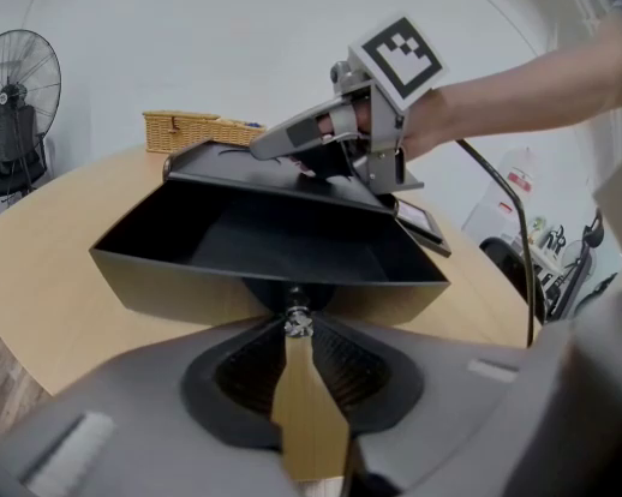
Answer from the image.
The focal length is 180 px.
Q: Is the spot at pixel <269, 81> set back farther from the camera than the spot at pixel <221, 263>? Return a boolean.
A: true
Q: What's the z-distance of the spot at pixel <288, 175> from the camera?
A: 0.19 metres
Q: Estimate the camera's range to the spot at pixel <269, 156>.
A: 0.17 metres
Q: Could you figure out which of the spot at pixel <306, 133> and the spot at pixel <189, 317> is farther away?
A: the spot at pixel <306, 133>
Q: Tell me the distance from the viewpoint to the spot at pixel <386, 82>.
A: 0.10 metres
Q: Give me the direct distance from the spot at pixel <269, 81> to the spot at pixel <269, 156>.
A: 0.78 metres
